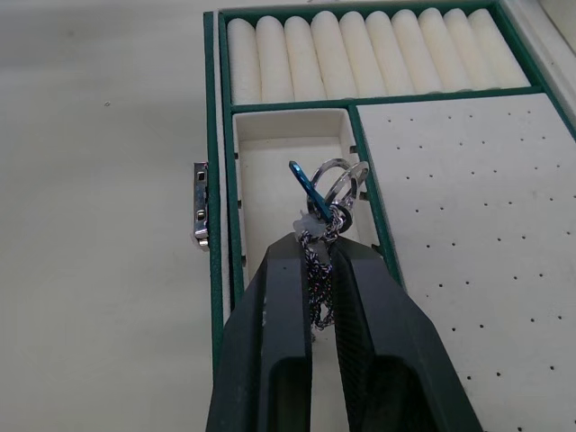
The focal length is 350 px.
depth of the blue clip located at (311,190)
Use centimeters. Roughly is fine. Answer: approximately 10 centimeters
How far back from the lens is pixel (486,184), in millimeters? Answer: approximately 138 millimeters
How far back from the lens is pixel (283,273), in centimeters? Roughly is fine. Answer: approximately 8 centimeters
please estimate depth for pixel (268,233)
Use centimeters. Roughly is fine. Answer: approximately 14 centimeters
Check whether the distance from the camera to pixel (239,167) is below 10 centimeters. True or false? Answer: false
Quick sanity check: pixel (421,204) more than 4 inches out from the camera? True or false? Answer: true
